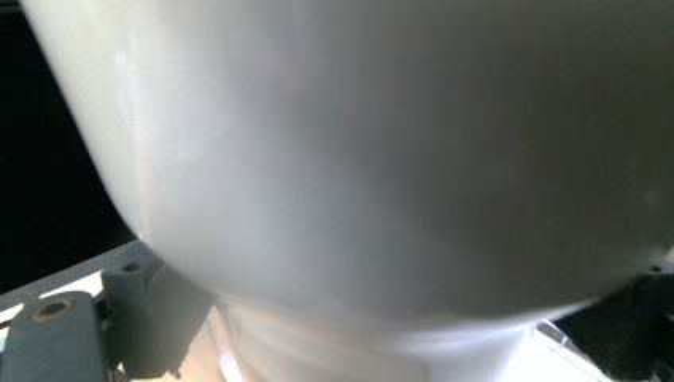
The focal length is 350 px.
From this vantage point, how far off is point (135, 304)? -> Its depth is about 68 millimeters.
